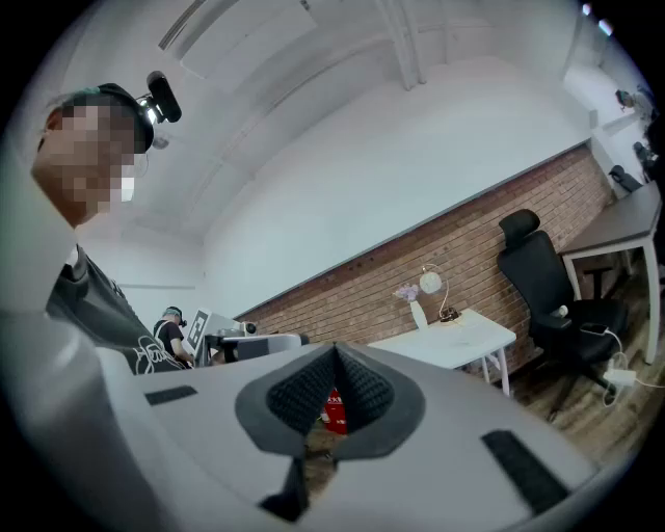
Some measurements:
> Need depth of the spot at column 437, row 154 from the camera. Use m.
0.933 m
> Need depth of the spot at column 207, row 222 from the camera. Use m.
2.389 m
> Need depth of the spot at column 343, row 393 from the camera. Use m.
0.091 m
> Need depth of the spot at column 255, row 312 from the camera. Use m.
1.860 m
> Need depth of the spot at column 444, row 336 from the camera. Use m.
0.716 m
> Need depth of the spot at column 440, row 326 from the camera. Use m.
0.871 m
